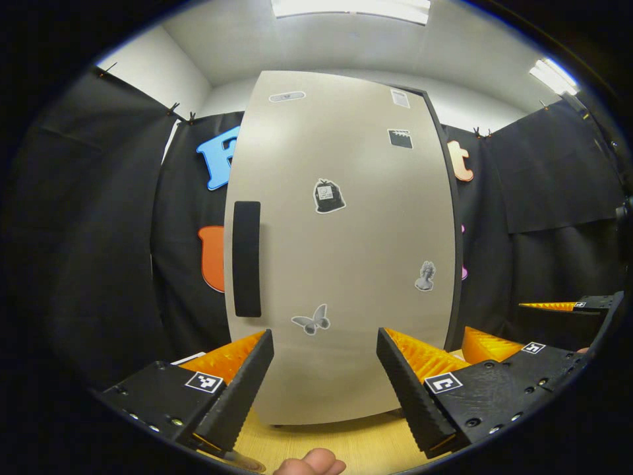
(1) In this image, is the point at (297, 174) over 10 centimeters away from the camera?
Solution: yes
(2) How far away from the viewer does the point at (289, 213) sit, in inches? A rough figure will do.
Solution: 11 inches
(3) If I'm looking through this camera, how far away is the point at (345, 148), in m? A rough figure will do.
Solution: 0.29 meters
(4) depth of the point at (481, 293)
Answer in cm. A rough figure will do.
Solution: 72 centimeters
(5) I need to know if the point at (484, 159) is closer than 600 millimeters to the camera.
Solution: no
